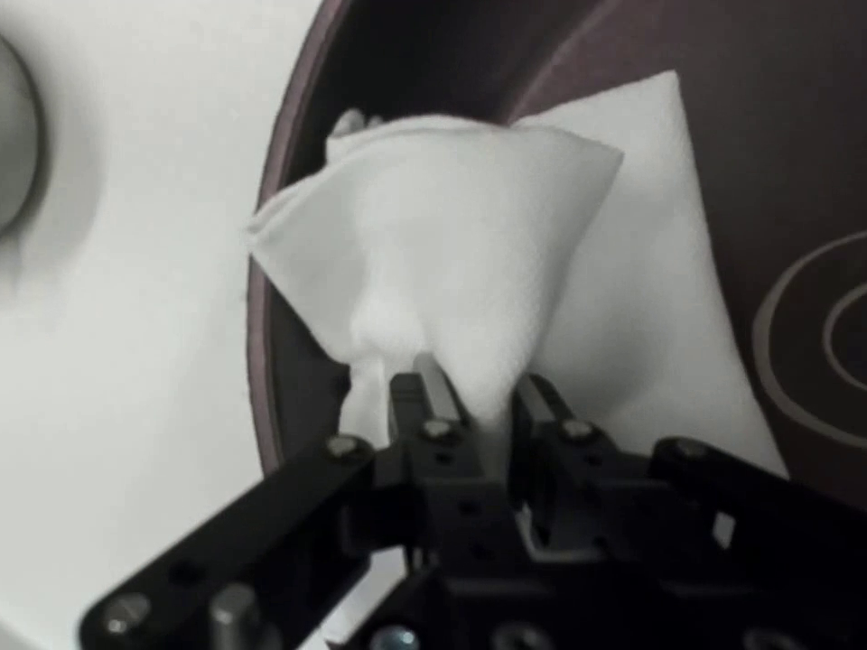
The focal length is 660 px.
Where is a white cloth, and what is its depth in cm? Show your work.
Position in the image: (432, 249)
Edge pixels: (310, 328), (716, 274)
Span in pixels = sqrt((716 - 310)^2 + (328 - 274)^2) = 410 px
Real span: about 9.8 cm
Distance = focal length * real span / span in pixels = 660 * 9.8 / 410 = 15.8 cm
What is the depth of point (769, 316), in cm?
17.7
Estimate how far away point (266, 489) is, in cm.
11.0
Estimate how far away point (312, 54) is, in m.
0.150
